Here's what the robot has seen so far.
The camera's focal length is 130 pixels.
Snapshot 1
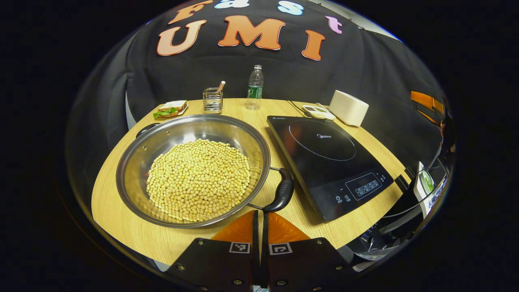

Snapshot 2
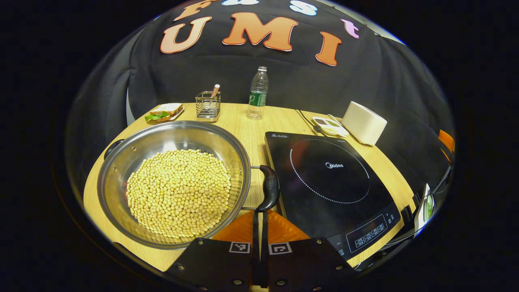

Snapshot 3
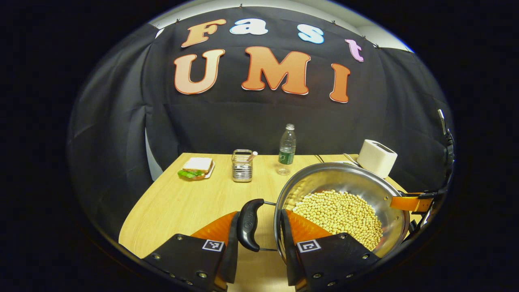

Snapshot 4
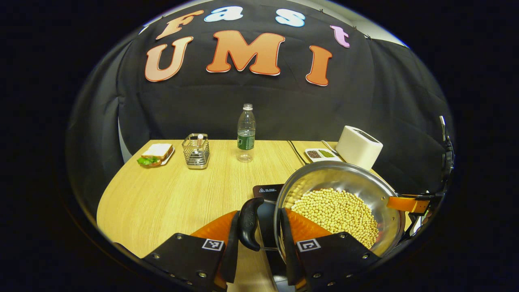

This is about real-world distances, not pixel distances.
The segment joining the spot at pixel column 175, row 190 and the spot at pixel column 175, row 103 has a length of 53 cm.
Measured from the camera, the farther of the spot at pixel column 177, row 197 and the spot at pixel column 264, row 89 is the spot at pixel column 264, row 89.
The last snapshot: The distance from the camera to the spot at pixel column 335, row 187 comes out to 23 cm.
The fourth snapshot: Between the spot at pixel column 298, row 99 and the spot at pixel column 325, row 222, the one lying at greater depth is the spot at pixel column 298, row 99.
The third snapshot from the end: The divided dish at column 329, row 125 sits 47 cm from the camera.
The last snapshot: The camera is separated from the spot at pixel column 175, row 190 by 28 cm.
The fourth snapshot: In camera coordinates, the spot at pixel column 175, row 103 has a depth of 55 cm.
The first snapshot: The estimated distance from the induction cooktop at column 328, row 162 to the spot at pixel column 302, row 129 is 13 cm.
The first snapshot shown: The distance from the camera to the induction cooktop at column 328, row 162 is 23 cm.
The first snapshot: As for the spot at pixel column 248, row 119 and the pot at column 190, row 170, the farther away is the spot at pixel column 248, row 119.
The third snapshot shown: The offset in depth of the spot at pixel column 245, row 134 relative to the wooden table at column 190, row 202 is 46 cm.
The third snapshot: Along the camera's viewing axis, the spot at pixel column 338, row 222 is 16 cm out.
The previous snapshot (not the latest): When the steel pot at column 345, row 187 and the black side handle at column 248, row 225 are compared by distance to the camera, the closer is the black side handle.
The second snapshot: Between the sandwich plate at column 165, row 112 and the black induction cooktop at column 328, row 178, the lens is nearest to the black induction cooktop.
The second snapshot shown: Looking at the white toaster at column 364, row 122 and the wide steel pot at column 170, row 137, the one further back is the white toaster.
